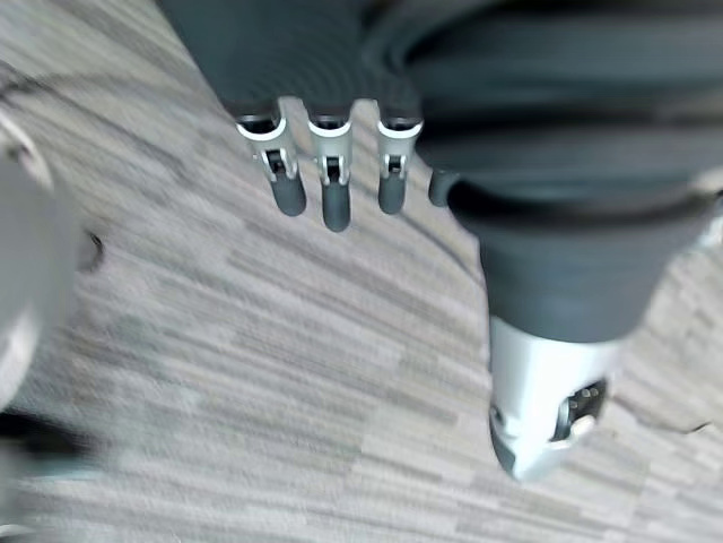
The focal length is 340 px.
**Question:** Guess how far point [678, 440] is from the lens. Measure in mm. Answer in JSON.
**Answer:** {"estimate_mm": 1141}

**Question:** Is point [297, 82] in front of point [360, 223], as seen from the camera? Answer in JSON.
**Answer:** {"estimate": true}

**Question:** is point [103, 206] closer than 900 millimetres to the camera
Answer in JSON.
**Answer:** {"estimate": true}

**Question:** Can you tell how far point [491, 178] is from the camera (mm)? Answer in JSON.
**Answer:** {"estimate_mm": 64}

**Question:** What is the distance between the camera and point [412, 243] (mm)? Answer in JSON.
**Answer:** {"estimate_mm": 687}

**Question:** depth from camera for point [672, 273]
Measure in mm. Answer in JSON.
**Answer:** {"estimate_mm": 1085}

